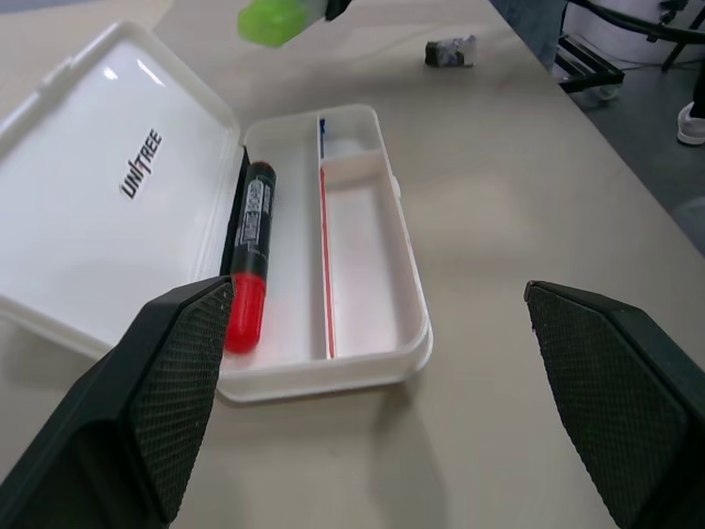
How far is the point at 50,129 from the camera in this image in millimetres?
154

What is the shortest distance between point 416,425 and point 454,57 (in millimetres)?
285

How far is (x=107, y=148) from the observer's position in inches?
6.84

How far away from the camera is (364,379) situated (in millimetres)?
144

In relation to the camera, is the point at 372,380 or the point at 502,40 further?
the point at 502,40

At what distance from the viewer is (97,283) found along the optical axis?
141 mm

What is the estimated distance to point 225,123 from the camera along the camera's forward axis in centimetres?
26.5

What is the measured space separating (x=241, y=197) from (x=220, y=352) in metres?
0.143

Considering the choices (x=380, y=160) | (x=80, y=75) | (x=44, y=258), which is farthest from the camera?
(x=380, y=160)

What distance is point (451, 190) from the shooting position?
22.5cm

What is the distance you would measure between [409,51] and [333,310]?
0.281m

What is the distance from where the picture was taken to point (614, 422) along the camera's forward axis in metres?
0.069

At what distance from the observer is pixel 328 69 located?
36.1 centimetres

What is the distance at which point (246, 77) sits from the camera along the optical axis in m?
0.374

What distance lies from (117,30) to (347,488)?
231 mm

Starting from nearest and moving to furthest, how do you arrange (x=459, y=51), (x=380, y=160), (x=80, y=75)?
(x=80, y=75) → (x=380, y=160) → (x=459, y=51)

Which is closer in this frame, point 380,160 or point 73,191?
point 73,191

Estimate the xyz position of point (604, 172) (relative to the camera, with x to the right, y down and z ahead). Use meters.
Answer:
(0.131, -0.048, 0.221)

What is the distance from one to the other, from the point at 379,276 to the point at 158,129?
128 millimetres

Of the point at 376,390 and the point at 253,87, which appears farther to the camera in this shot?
the point at 253,87

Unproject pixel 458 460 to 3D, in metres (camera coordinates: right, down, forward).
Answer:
(0.034, 0.061, 0.135)

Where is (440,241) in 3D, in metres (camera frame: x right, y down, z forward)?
(0.041, -0.011, 0.200)

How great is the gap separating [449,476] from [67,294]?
129mm
